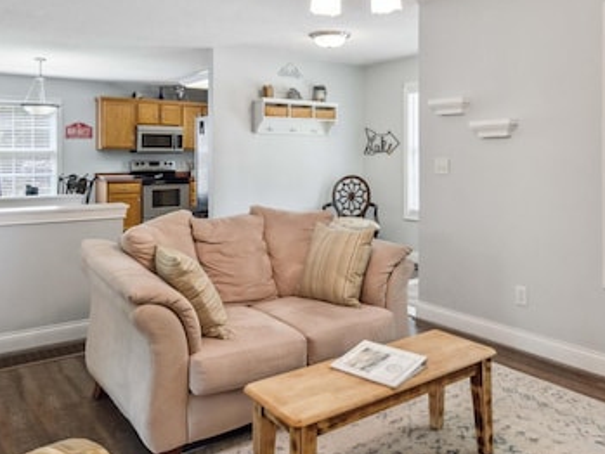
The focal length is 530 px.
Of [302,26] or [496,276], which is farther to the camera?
[302,26]

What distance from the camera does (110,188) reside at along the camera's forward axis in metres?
7.44

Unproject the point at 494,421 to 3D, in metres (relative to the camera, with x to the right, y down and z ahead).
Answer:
(0.93, 0.93, 2.67)

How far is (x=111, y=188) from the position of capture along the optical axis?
7441 mm

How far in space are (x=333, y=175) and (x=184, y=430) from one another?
15.1ft

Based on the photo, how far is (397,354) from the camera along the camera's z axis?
7.28 feet

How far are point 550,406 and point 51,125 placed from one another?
24.7 feet

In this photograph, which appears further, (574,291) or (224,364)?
(574,291)

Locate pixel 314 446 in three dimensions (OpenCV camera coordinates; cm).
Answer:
(4, 70, 178)

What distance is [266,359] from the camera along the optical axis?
244 cm

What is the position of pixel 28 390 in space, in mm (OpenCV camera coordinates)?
(-1521, 900, 3056)

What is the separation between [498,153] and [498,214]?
41 cm

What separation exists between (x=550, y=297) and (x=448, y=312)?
81 centimetres

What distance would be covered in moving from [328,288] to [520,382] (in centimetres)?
120

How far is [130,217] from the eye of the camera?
7.56m

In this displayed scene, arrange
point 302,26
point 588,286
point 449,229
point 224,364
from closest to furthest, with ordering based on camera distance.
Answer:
point 224,364 → point 588,286 → point 449,229 → point 302,26

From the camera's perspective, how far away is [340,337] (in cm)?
273

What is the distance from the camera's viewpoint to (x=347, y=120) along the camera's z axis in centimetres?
665

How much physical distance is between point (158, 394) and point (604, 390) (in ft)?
7.78

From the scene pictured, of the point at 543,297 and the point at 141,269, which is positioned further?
the point at 543,297

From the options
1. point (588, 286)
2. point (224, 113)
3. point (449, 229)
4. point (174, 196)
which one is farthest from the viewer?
point (174, 196)

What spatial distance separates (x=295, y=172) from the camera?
6.18 metres

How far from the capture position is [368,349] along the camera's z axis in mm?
2287
